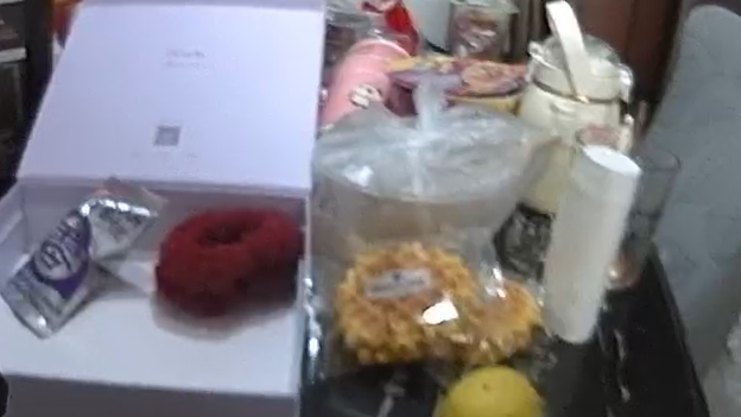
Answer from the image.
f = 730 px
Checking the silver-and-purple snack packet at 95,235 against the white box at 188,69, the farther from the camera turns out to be the white box.
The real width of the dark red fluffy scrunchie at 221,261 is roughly 9 centimeters.
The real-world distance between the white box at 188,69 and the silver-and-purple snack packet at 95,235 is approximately 18 centimeters.
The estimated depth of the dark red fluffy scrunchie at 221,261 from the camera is 45 centimeters.
